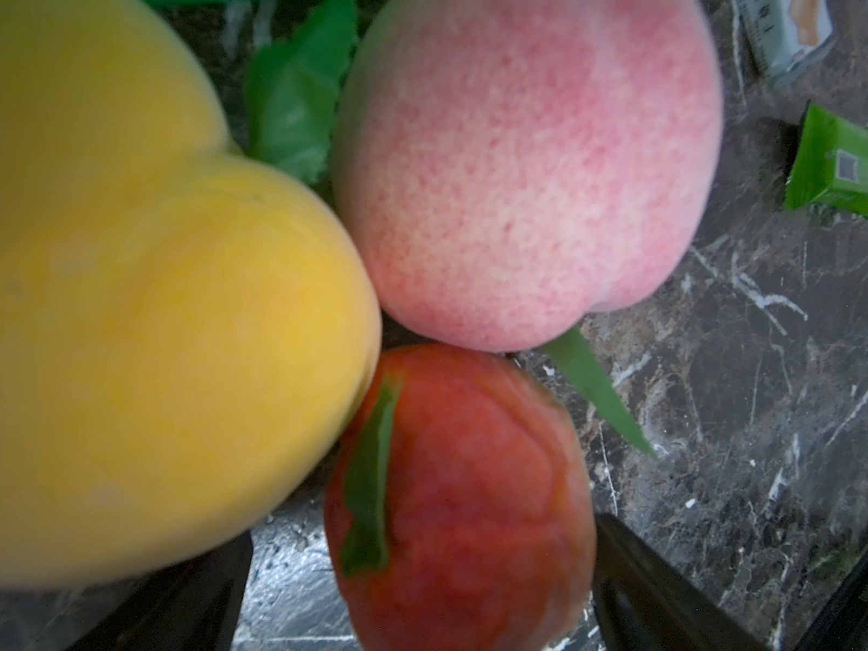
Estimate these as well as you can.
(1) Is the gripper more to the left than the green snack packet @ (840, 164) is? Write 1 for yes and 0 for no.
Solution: 1
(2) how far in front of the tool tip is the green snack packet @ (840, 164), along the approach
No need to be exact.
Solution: About 15cm.
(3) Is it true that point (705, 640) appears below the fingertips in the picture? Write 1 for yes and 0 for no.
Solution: 1.
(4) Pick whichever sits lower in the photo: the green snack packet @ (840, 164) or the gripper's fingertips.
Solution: The gripper's fingertips.
